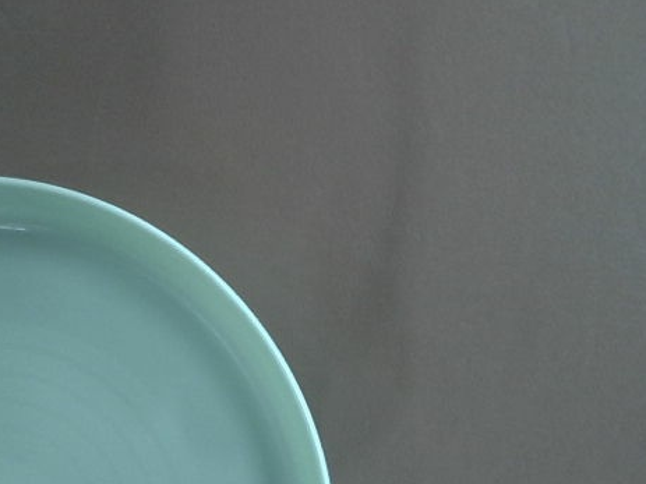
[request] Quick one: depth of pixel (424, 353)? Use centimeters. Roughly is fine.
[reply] It's about 19cm away.
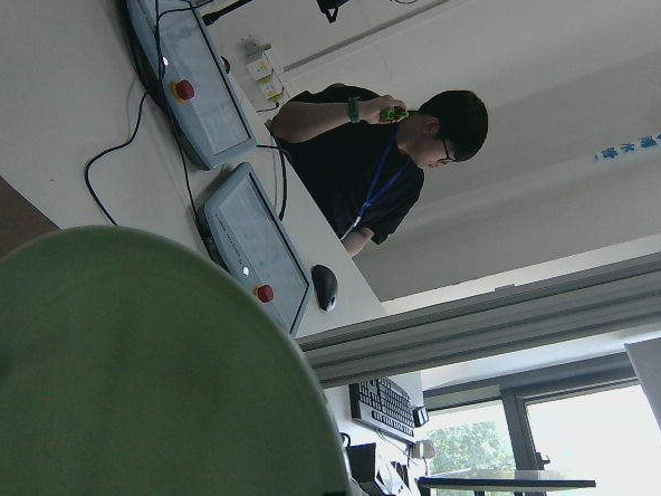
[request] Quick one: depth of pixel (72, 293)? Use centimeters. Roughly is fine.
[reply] It's about 21cm away.
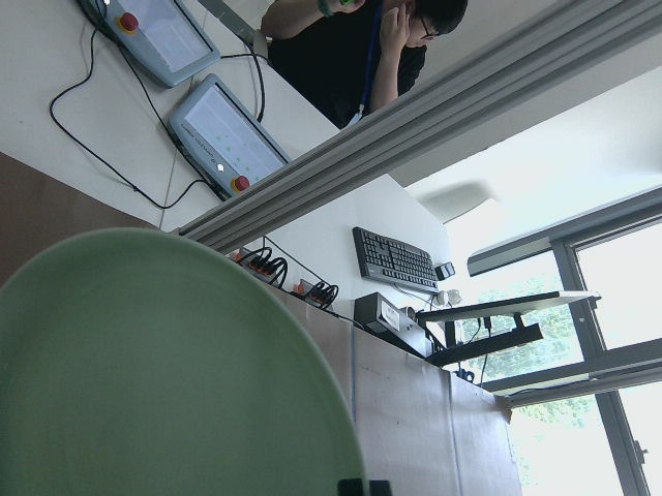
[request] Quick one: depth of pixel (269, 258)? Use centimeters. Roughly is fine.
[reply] It's about 94cm away.
